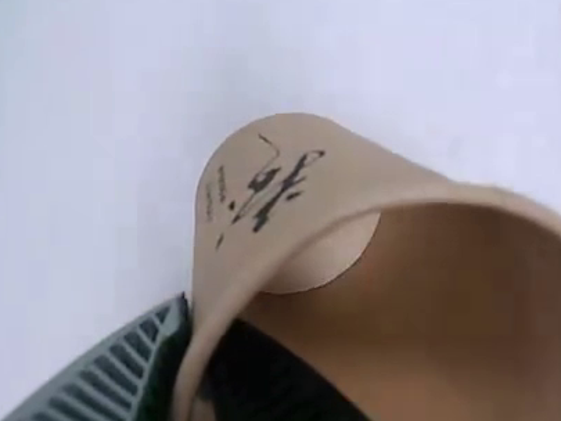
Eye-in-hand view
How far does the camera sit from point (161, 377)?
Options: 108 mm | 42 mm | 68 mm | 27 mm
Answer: 108 mm
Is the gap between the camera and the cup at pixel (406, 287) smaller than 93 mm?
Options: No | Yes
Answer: No
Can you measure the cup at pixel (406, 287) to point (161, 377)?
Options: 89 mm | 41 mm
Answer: 89 mm
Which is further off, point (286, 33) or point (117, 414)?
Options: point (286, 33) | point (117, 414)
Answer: point (286, 33)
